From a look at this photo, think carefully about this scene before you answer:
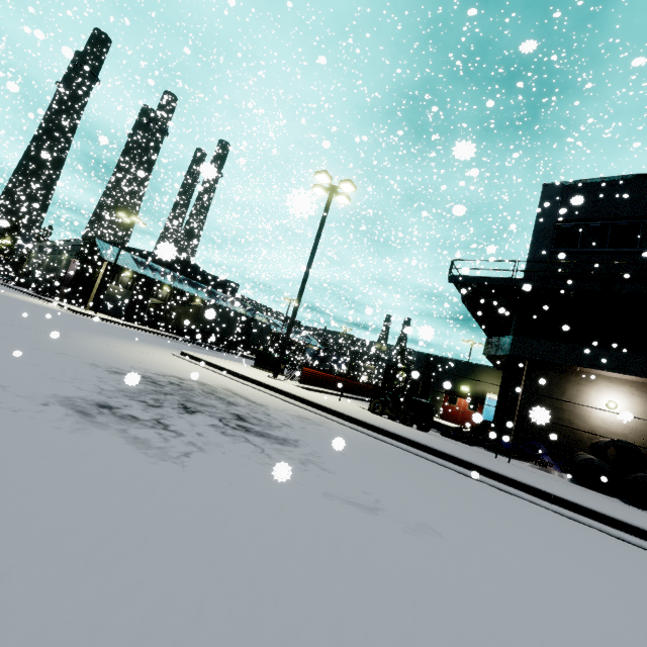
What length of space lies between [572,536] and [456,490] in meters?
1.64

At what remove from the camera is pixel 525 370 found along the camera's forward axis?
16844 millimetres

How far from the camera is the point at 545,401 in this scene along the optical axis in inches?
635

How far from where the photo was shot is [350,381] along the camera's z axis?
20578 mm

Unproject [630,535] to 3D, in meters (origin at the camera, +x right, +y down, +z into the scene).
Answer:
(5.35, 3.69, 5.64)

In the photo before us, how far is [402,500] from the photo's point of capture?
13.7 ft

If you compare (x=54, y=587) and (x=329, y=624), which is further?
(x=329, y=624)

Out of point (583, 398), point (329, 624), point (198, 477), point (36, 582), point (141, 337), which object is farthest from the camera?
point (141, 337)

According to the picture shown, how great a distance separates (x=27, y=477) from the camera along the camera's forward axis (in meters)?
2.31

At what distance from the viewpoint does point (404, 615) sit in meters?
2.03

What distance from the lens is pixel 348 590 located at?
210cm

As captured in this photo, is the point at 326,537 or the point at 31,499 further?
the point at 326,537

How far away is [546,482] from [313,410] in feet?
19.7

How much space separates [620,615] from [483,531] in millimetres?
1254

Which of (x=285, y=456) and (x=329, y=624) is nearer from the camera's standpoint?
(x=329, y=624)

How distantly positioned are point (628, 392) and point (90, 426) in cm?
1969

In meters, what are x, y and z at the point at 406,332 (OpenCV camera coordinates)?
(1.50, 0.15, 5.81)

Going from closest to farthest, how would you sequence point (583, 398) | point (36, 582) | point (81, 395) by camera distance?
point (36, 582) → point (81, 395) → point (583, 398)

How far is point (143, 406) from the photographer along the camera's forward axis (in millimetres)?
4926

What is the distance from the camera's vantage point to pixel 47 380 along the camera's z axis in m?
4.84

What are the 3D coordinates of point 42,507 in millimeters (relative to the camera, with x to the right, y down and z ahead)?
(-1753, 1153, 2021)

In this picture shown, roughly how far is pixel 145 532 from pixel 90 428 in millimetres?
1984

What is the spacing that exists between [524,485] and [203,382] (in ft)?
26.8
